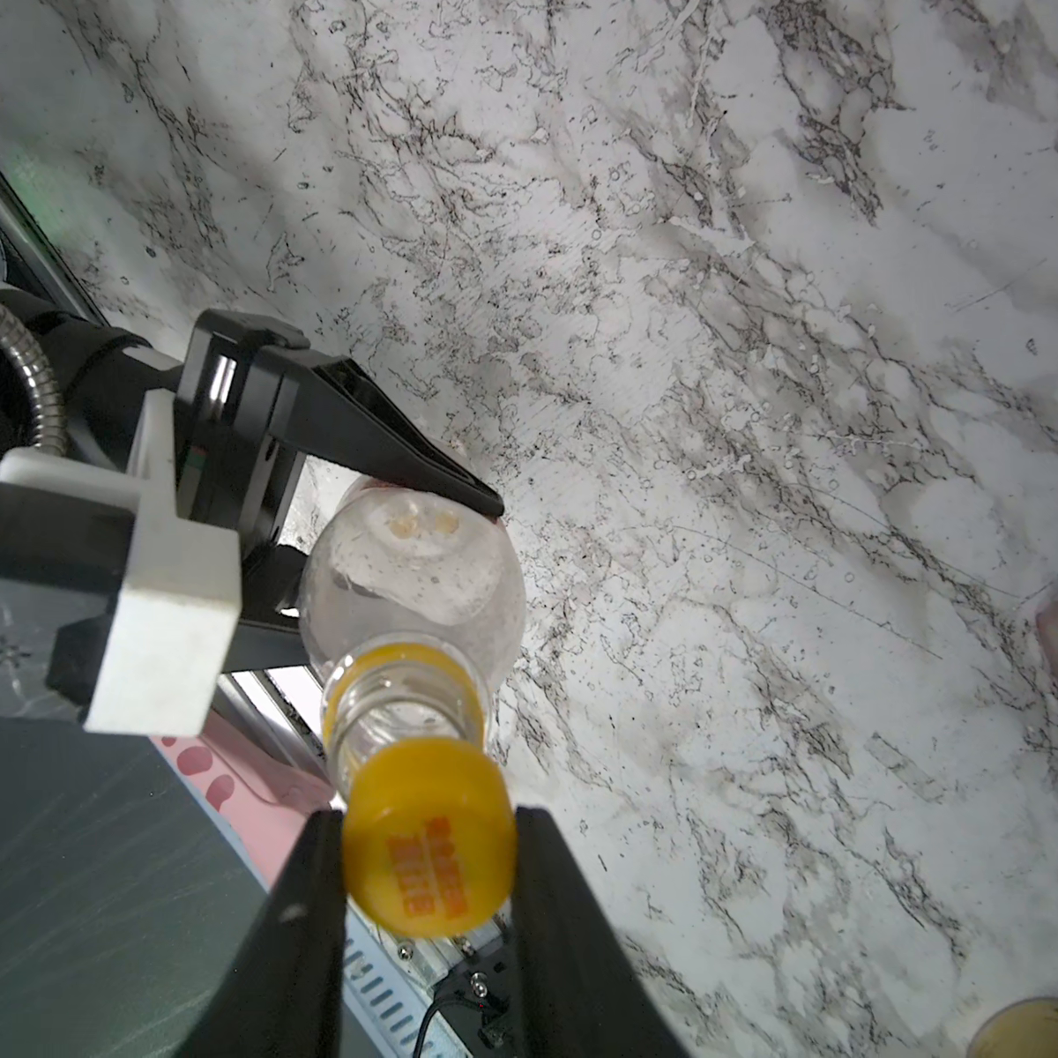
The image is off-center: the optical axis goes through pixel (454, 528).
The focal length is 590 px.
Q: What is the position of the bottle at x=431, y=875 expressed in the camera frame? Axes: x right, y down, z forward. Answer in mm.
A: (-1, 48, 85)
